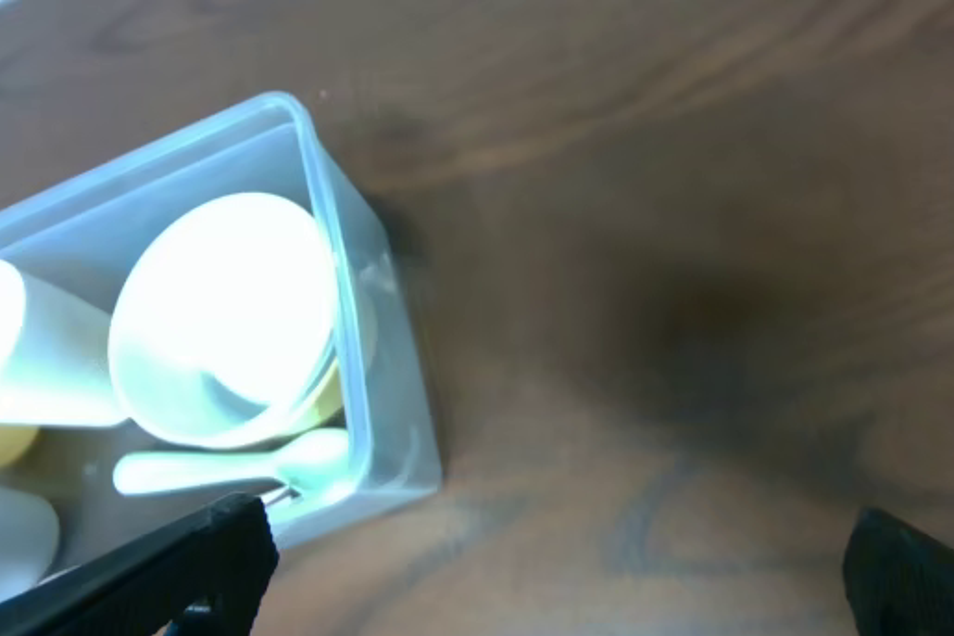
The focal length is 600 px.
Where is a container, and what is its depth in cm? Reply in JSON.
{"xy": [76, 232], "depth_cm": 28.5}
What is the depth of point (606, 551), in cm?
26.4
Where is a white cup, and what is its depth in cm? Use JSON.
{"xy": [34, 330], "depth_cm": 27.2}
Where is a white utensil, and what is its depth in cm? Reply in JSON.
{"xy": [306, 464], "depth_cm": 29.1}
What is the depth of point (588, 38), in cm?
36.0
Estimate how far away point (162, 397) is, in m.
0.29
